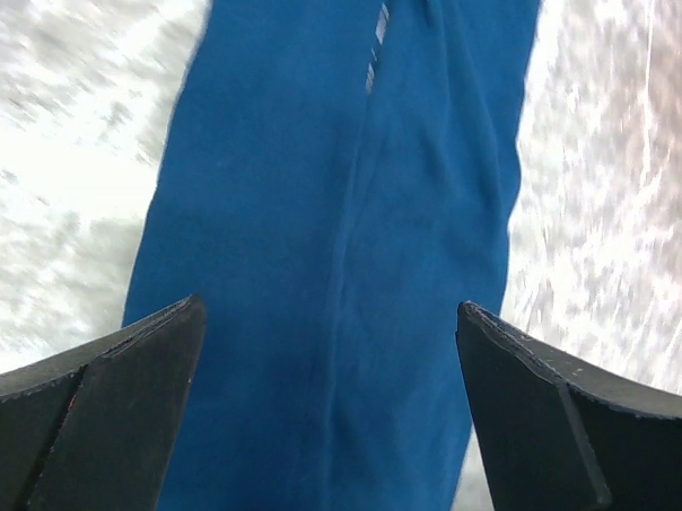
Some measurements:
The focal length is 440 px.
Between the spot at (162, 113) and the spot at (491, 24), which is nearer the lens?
The spot at (162, 113)

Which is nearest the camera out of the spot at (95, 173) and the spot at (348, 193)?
The spot at (95, 173)

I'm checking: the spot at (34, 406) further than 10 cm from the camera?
Nope

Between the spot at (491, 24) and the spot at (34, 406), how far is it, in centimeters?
31.5 cm

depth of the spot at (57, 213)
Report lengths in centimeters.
18.8 cm

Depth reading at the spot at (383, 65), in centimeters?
24.2 cm

